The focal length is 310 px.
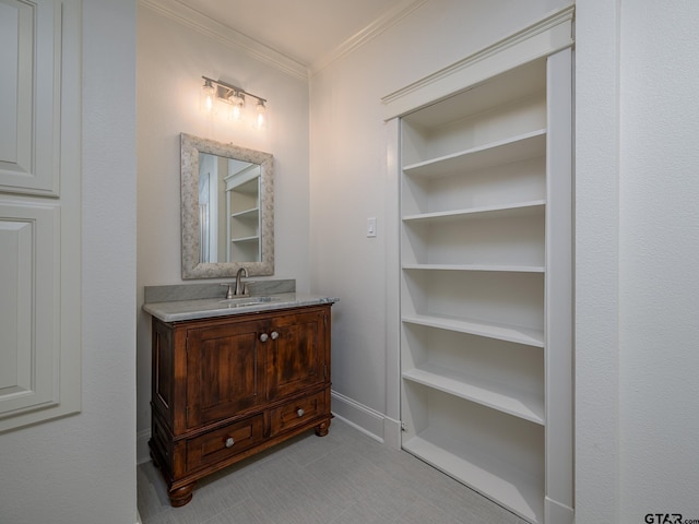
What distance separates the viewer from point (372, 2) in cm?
192

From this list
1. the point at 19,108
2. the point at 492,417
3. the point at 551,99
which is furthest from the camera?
the point at 492,417

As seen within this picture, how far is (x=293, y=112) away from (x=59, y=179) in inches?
70.7

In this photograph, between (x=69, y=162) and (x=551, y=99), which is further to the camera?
(x=551, y=99)

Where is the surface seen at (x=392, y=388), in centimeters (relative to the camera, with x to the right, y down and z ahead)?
(27, 79, 197)

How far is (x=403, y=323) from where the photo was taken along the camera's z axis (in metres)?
1.95

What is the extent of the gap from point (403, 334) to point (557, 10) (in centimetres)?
170

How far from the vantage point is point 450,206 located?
197cm

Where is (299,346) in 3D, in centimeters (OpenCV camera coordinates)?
(-30, 52, 192)

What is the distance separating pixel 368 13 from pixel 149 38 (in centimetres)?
134

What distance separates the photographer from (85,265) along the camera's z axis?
114 cm

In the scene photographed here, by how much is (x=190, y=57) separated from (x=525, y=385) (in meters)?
2.80

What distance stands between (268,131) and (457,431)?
8.03 ft

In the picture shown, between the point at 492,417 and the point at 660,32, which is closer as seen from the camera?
the point at 660,32

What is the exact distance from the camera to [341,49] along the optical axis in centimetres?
231

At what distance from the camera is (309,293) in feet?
8.61

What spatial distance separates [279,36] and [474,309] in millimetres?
2268

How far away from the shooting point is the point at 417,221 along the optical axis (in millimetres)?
1979

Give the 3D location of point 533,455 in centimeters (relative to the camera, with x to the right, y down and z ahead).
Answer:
(96, 101, 163)

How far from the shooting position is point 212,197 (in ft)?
6.84

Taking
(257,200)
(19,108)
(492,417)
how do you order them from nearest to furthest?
1. (19,108)
2. (492,417)
3. (257,200)

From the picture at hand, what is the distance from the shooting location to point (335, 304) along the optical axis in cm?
242

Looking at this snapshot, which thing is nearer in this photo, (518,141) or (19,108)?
(19,108)
